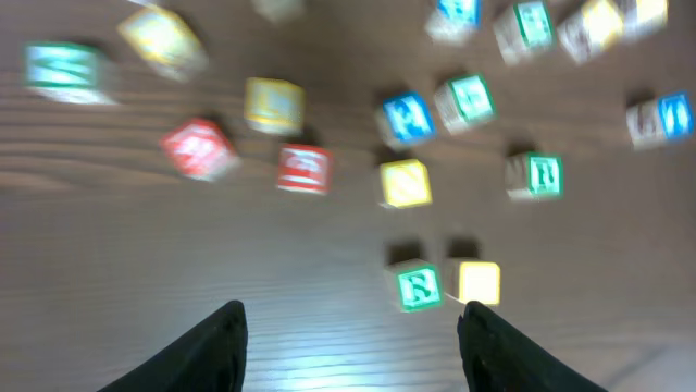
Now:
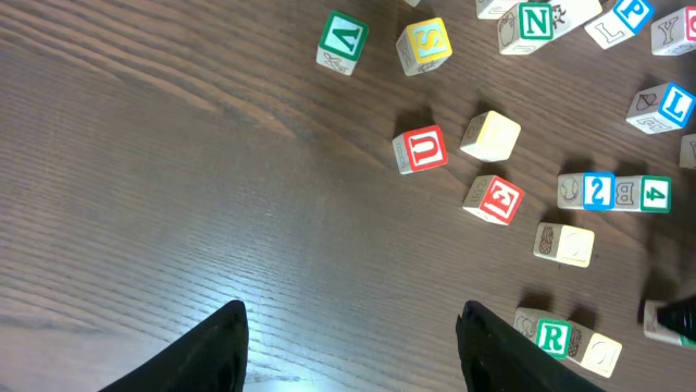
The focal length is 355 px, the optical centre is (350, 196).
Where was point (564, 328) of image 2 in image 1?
[428, 272]
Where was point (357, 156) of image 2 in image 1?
[149, 183]
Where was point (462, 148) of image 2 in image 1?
[257, 131]
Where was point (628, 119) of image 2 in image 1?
[427, 33]
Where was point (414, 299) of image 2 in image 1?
[271, 303]
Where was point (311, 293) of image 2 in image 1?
[155, 341]
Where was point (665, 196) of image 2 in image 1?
[482, 96]
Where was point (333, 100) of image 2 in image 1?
[101, 137]
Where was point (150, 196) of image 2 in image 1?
out of view
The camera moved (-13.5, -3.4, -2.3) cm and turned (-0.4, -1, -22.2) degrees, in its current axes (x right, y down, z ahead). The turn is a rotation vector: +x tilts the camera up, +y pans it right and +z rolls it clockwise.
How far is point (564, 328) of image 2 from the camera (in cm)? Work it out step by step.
Match in image 1: (428, 272)
Lens distortion: small
Without the rotation = (428, 272) rotated by (0.4, 1, 22.2) degrees = (400, 295)
Parallax in x = 400 - 564 = -164 px
Pixels from centre = 400 - 350 = 50 px
Depth = (focal length × move right - pixels from centre × move ahead) / parallax = (355 × (-13.5) - 50 × (-2.3)) / (-164) = (-4792.5 - (-115)) / (-164) = -4677.5 / (-164) = 28.5 cm
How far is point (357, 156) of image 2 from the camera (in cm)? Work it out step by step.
Match in image 1: (149, 183)
Lens distortion: small
Without the rotation = (149, 183) rotated by (0.4, 1, 22.2) degrees = (177, 108)
Parallax in x = 177 - 357 = -180 px
Pixels from centre = 177 - 350 = -173 px
Depth = (focal length × move right - pixels from centre × move ahead) / parallax = (355 × (-13.5) - (-173) × (-2.3)) / (-180) = (-4792.5 - 397.9) / (-180) = -5190.4 / (-180) = 28.8 cm
